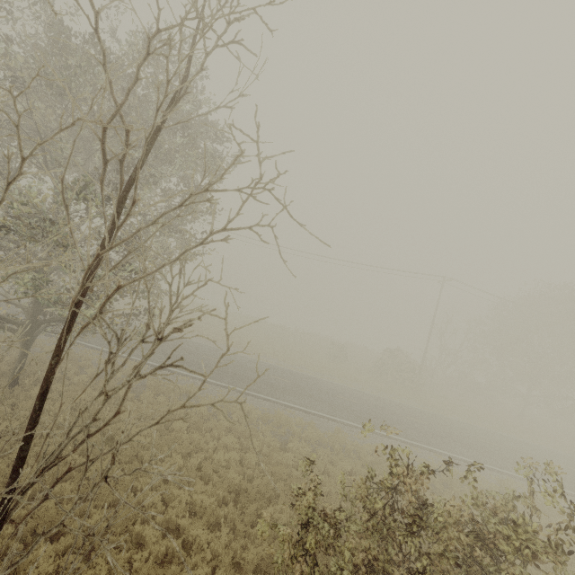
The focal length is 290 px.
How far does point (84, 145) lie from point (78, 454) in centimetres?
1116

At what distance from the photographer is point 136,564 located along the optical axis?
637cm

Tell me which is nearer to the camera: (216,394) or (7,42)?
(7,42)

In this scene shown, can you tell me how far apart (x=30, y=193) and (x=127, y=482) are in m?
8.09

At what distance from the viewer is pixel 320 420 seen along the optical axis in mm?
16375

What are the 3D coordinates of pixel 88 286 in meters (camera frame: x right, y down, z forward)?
(-2.31, -0.02, 3.33)

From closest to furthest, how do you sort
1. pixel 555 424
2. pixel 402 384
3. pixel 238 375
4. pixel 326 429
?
pixel 326 429 < pixel 238 375 < pixel 402 384 < pixel 555 424

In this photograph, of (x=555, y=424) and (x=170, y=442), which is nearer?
(x=170, y=442)

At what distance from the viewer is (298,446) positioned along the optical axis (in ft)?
42.1

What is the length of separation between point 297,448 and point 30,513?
452 inches

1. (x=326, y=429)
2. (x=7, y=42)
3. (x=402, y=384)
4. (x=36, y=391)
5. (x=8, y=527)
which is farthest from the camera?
(x=402, y=384)

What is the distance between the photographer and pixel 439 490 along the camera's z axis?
42.3 ft

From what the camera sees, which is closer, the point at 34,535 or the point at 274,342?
the point at 34,535

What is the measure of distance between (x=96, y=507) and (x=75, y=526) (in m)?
0.76

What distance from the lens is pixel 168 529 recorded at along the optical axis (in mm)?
7656

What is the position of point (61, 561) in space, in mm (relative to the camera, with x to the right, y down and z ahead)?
(-4762, 5765, 6059)

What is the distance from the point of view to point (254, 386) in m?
18.1

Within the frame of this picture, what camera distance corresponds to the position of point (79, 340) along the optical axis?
17781mm

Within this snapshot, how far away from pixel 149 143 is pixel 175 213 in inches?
395

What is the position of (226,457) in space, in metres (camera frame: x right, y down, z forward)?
(-2.23, 6.25, 10.56)

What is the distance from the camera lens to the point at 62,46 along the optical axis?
28.9 feet

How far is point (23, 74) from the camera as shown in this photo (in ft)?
24.9

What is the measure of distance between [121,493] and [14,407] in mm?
6244
